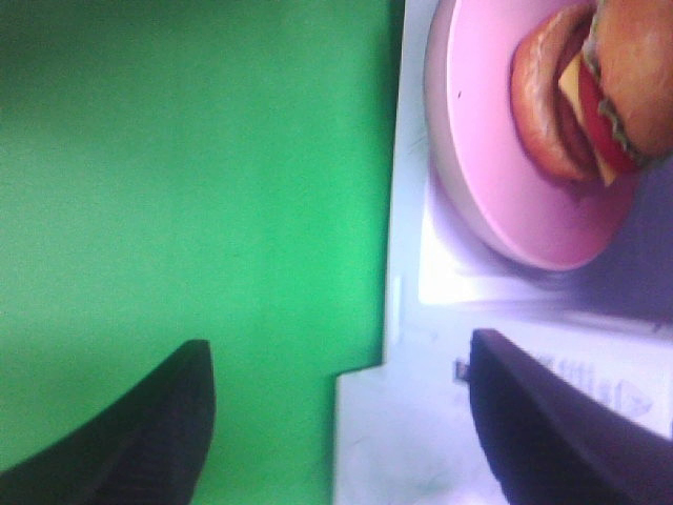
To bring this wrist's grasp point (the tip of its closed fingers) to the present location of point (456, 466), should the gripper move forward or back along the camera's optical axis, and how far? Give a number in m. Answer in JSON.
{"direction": "forward", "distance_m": 0.105}

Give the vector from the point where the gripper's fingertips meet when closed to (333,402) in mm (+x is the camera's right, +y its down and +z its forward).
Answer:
(-2, 69, 191)

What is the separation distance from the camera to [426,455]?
238 millimetres

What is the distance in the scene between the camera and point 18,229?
0.209m

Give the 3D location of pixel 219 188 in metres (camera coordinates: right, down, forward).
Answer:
(-0.058, -0.022, 0.260)

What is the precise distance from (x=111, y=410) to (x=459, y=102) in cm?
26.2

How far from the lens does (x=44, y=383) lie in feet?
0.708

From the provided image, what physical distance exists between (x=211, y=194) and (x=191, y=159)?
1.9 centimetres

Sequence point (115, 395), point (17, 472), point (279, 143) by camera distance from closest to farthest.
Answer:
point (17, 472) < point (115, 395) < point (279, 143)

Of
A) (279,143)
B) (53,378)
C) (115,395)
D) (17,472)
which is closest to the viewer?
(17,472)

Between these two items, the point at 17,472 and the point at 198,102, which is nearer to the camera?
the point at 17,472

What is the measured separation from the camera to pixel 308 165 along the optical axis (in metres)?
0.294

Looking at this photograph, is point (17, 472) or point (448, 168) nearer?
point (17, 472)

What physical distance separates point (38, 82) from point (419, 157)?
18.0 cm

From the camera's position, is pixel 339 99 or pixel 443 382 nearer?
pixel 443 382

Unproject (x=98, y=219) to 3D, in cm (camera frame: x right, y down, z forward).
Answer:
(-10.2, -0.6, 22.6)

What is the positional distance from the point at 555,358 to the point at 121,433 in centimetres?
16.6

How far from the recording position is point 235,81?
0.867 ft

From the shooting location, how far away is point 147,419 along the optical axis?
0.087 meters

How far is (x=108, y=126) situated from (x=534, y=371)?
200 millimetres

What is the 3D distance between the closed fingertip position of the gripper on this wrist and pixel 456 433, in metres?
0.132

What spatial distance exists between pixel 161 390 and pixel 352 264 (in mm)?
228

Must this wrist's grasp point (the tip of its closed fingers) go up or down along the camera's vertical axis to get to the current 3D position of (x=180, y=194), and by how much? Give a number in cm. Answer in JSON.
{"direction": "up", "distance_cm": 5.0}

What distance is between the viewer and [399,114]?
0.304 meters

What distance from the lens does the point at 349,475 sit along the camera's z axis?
275mm

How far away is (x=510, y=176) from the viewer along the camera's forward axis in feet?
1.069

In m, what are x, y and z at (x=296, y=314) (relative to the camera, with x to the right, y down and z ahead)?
(-0.023, 0.045, 0.292)
